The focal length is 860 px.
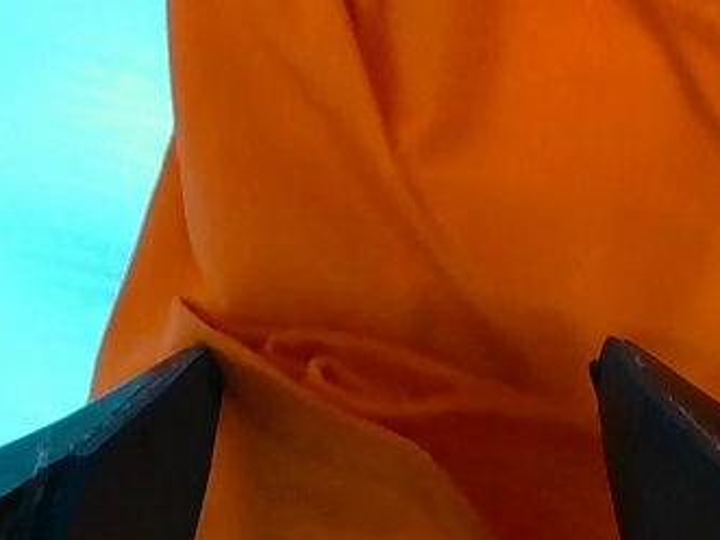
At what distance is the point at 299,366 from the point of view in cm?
16.1

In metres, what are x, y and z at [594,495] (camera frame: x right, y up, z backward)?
(0.044, -0.043, -0.160)

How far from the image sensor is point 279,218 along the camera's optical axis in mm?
160

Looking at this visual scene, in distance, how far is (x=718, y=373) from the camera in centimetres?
15.7

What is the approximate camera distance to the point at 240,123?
161 millimetres

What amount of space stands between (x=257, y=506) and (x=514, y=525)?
1.90 inches

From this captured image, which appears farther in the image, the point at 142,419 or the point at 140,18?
the point at 140,18

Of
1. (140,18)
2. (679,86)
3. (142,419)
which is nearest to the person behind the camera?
(142,419)

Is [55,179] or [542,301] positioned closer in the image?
[542,301]

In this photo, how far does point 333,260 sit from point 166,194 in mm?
40

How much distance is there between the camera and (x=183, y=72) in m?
0.163

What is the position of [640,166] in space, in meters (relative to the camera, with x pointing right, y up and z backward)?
(0.052, 0.019, -0.155)

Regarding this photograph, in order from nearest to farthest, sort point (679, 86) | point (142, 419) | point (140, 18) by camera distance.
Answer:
1. point (142, 419)
2. point (679, 86)
3. point (140, 18)

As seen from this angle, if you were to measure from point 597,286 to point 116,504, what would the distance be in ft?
0.306

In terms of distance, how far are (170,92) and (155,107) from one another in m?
0.012

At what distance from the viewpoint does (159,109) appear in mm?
177

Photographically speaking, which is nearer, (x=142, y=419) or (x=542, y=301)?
(x=142, y=419)

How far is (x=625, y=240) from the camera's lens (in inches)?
6.16

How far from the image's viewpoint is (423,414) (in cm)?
15.7

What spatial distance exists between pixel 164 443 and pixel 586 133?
92 millimetres

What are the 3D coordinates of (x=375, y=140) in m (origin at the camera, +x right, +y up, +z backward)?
(0.003, 0.023, -0.153)

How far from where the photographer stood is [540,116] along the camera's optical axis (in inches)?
6.24
